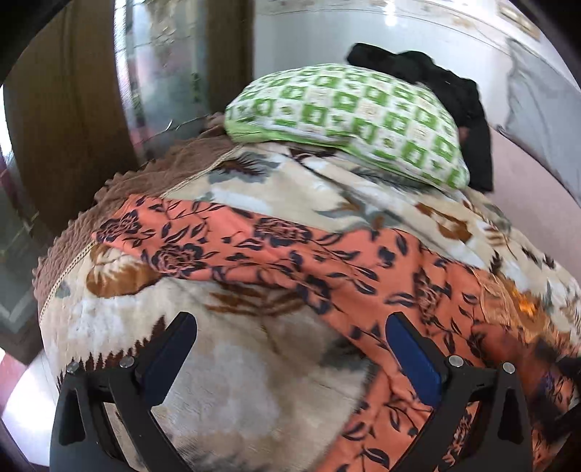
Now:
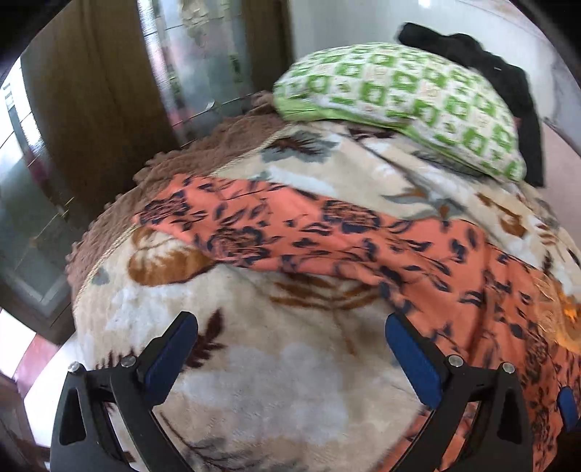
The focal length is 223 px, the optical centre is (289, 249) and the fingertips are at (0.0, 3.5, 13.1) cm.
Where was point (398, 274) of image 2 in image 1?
[323, 281]
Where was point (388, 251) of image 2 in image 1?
[312, 261]
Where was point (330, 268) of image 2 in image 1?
[253, 276]
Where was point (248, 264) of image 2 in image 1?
[185, 276]
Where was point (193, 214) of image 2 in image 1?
[143, 232]
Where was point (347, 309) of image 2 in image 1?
[275, 315]
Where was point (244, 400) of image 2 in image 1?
[184, 398]
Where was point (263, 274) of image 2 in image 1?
[200, 286]
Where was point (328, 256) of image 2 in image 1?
[253, 266]
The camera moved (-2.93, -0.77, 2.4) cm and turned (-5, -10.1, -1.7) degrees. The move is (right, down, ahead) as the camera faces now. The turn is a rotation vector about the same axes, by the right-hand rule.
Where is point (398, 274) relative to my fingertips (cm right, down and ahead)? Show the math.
In image 1: (323, 281)
Lens distortion: too large to triangulate
Estimated depth ~ 18.3 cm
Right of the camera ~ 9.8 cm
Down from the camera ~ 2.2 cm
Offset = (right, down, depth) - fingertips = (9.8, 2.2, 18.3) - (0.0, 3.5, 13.1) = (9.8, -1.3, 5.2) cm
Would closing now pinch that exact spot? no
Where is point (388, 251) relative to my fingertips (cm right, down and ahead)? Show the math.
In image 1: (312, 261)
Lens distortion: too large to triangulate
Estimated depth ~ 19.3 cm
Right of the camera ~ 9.2 cm
Down from the camera ~ 0.2 cm
Offset = (right, down, depth) - fingertips = (9.2, 0.2, 19.3) - (0.0, 3.5, 13.1) = (9.2, -3.3, 6.2) cm
Would closing now pinch that exact spot? no
